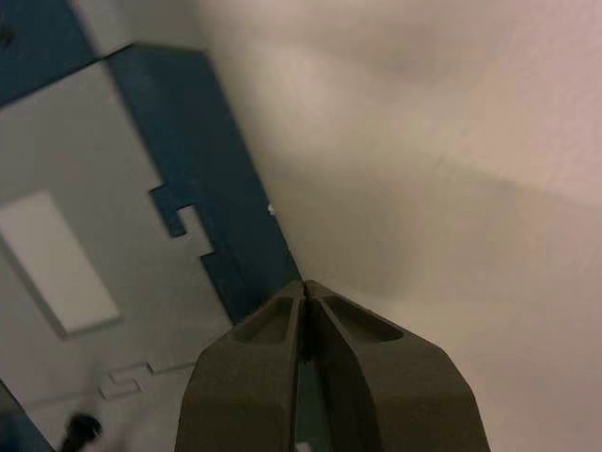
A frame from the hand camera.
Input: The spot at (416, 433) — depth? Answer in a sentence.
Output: The camera sees the spot at (416, 433) at a depth of 7cm.
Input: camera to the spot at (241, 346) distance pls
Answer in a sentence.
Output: The spot at (241, 346) sits 9cm from the camera.
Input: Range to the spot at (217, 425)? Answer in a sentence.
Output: The spot at (217, 425) has a depth from the camera of 7cm.
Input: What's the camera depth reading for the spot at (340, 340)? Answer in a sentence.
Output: Measured from the camera, the spot at (340, 340) is 9cm away.
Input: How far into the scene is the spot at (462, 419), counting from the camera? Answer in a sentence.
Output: In this image, the depth of the spot at (462, 419) is roughly 7cm.
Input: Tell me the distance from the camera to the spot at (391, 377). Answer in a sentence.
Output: From the lens, the spot at (391, 377) is about 7cm away.
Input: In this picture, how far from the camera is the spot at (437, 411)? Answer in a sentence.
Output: The distance from the camera to the spot at (437, 411) is 7cm.
